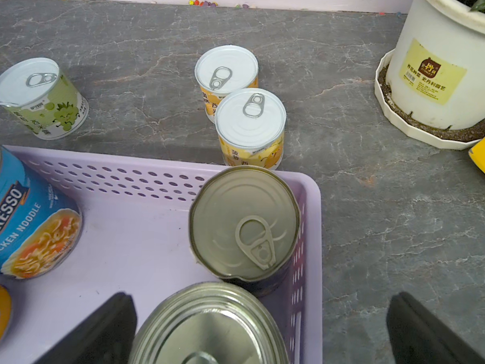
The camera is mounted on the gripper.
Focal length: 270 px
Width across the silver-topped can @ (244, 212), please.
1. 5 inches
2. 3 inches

2

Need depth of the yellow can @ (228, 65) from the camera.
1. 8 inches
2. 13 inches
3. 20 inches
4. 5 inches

2

